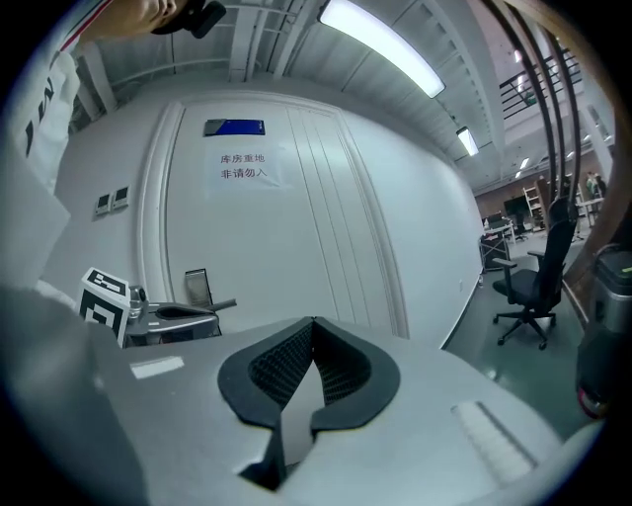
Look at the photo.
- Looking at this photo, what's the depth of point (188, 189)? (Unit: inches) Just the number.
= 17
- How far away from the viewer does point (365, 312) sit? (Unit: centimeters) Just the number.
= 63
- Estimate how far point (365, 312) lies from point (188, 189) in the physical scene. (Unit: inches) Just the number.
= 35
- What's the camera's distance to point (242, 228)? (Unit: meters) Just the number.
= 0.49
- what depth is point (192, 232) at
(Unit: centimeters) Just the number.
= 41
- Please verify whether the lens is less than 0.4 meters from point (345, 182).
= no
